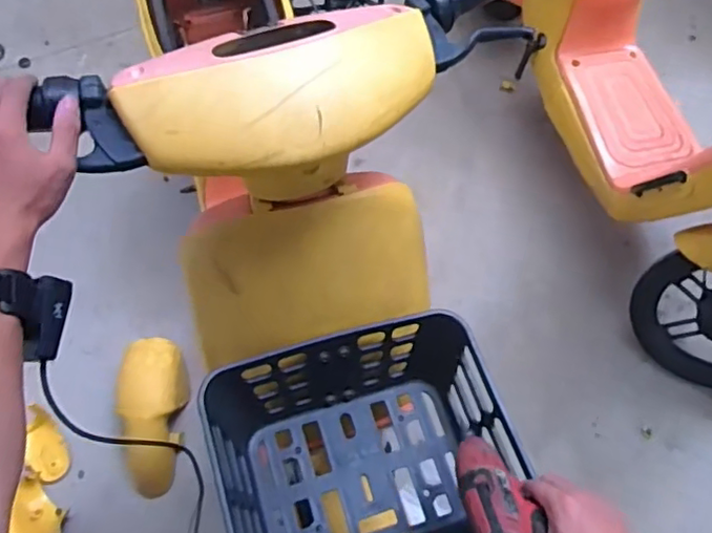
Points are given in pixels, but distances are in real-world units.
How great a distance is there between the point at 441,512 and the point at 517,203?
1035mm

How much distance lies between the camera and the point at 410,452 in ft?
2.401

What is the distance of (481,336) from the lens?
4.565 feet

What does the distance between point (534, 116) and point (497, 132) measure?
0.120 meters

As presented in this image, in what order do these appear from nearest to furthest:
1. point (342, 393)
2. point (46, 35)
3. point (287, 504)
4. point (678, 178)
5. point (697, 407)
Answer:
1. point (287, 504)
2. point (342, 393)
3. point (678, 178)
4. point (697, 407)
5. point (46, 35)

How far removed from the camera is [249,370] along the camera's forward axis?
697mm

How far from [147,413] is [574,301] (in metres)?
0.949

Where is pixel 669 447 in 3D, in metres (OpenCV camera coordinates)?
(0.634, 0.366, 1.280)

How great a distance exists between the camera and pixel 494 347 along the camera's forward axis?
54.17 inches

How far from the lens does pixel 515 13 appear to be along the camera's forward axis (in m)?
1.563

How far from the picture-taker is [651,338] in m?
1.339

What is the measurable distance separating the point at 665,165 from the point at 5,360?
4.316 ft

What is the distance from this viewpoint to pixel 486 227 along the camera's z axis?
154.3 centimetres

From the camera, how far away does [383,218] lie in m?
0.694

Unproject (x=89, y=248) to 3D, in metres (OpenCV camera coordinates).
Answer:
(-0.543, -0.038, 1.303)

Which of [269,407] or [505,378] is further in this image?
[505,378]

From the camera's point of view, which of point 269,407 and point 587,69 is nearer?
point 269,407

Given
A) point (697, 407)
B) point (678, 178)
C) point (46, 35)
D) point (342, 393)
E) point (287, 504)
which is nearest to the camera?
point (287, 504)

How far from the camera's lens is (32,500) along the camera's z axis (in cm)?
105.9

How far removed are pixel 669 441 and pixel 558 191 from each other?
64.9 cm

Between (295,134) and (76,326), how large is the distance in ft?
2.979

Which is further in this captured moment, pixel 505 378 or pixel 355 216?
pixel 505 378

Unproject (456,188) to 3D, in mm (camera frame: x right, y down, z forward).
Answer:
(251, -196, 1583)
